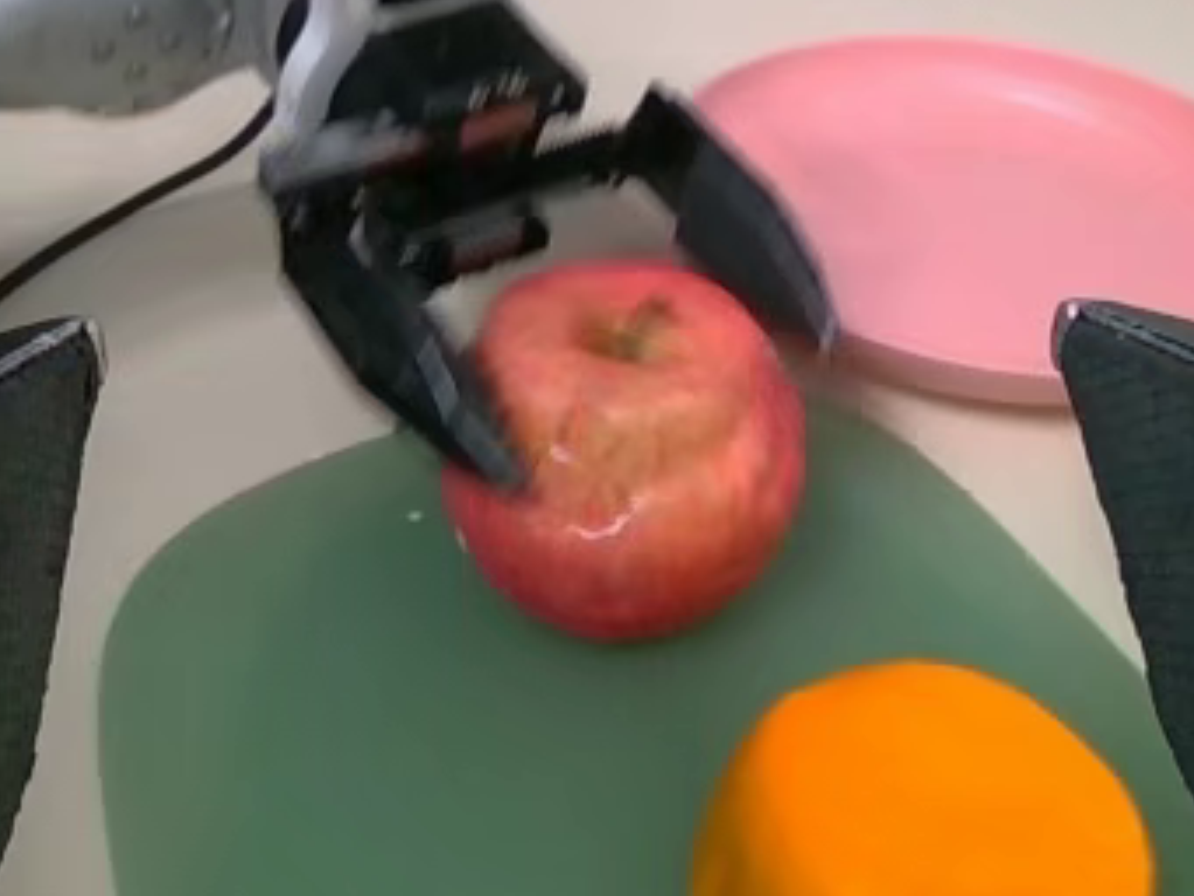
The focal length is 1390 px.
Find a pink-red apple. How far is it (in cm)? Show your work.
Pixel: (653, 411)
Opposite edges: (585, 634), (674, 266)
Span in pixels = sqrt((674 - 585)^2 + (634 - 266)^2) = 379 px
Actual span ≈ 7.8 cm
Distance from the camera = focal length * actual span / span in pixels = 1390 * 7.8 / 379 = 28.6 cm
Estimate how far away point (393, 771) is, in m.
0.278
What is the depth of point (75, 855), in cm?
26.7
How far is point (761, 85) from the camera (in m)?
0.491
